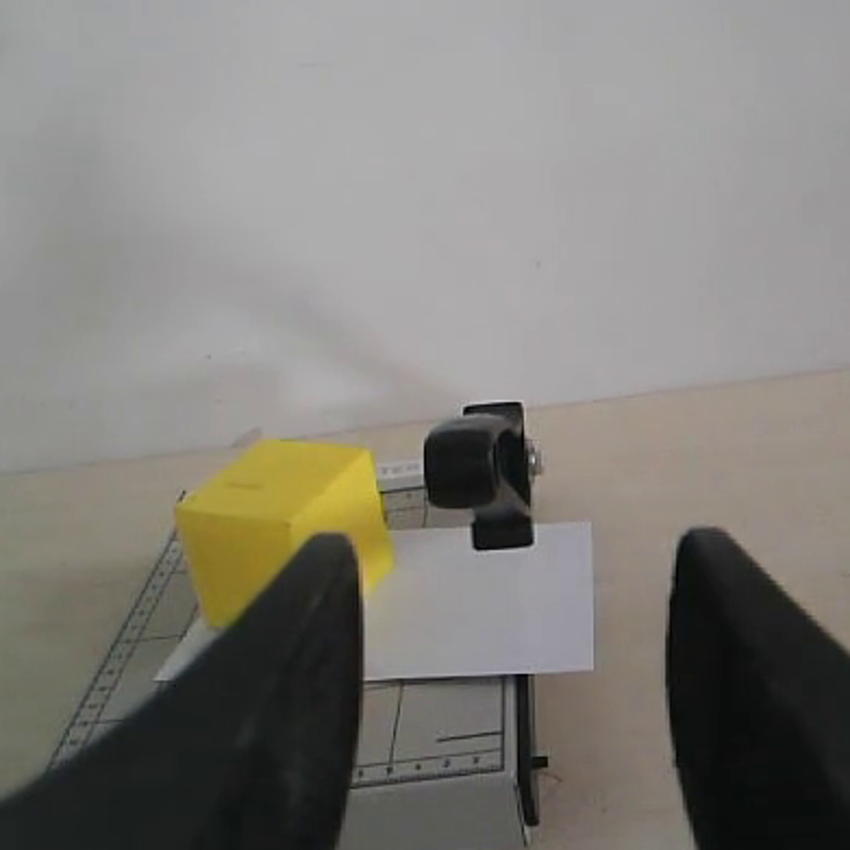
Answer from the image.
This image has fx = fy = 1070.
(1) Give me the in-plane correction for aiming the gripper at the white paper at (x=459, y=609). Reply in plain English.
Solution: The gripper is lined up with the white paper at (x=459, y=609) once it moves 2.2 cm left and 20.5 cm down.
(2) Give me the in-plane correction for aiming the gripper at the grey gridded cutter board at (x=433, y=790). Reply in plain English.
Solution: The gripper is lined up with the grey gridded cutter board once it moves 2.7 cm left and 20.8 cm down.
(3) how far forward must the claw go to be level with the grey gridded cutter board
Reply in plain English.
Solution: In the pointing direction, the distance still to close between the jaws and the grey gridded cutter board is 18.8 cm.
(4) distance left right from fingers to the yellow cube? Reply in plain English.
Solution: Measured left/right from the fingertips, the yellow cube sits 9.3 cm left.
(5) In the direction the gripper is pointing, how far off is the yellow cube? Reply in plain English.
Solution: Along where the gripper points, the separation between its tips and the yellow cube is 29.1 cm.
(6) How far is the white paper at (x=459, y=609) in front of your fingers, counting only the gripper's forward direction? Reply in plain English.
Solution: The approach-axis offset between the TCP and the white paper at (x=459, y=609) is 28.6 cm.
